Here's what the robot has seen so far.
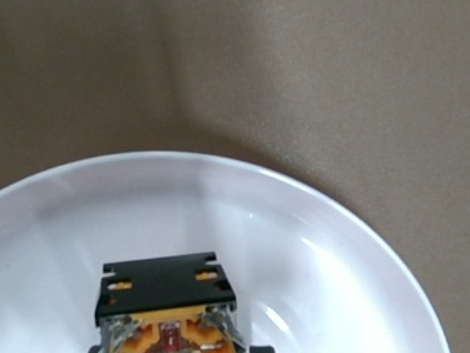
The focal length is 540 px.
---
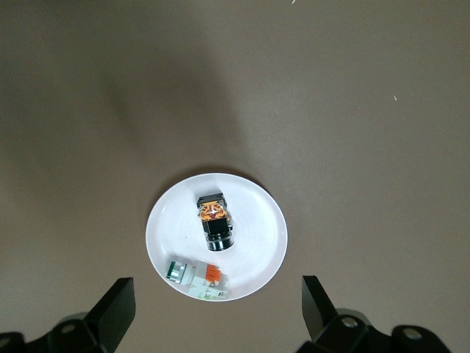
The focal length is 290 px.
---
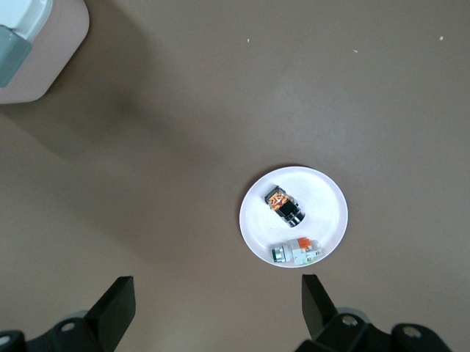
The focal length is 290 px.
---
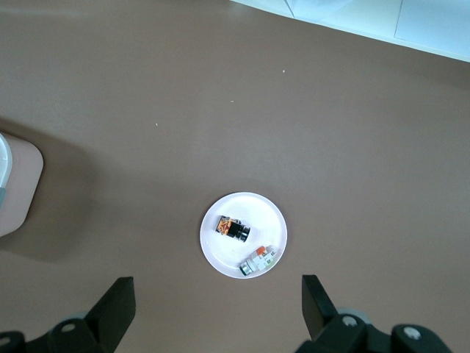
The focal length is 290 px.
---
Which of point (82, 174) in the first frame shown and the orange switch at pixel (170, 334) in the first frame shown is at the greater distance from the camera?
Point (82, 174) in the first frame shown.
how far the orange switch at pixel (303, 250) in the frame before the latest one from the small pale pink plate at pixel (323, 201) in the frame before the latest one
Approx. 9.0 centimeters.
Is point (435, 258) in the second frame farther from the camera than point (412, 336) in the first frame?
Yes.
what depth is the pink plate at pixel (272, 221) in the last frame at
Approx. 61.5 centimeters.
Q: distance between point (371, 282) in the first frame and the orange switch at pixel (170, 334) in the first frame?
Approx. 7.1 centimeters.
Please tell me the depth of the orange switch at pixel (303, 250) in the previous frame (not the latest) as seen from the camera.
Approx. 48.0 centimeters.
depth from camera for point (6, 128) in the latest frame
Approx. 58.9 centimeters.
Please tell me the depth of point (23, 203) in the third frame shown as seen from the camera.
Approx. 50.9 centimeters.
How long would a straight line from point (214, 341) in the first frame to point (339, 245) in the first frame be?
Approx. 5.4 centimeters.
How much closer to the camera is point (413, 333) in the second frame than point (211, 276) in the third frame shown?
44.1 centimeters.
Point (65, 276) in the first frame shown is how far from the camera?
Approx. 16.2 centimeters.
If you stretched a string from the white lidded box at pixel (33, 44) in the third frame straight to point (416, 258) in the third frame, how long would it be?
Approx. 66.6 centimeters.
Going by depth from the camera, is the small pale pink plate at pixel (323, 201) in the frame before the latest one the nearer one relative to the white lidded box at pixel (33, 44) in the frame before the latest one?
No.
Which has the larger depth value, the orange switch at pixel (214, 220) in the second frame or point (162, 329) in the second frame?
Point (162, 329) in the second frame.
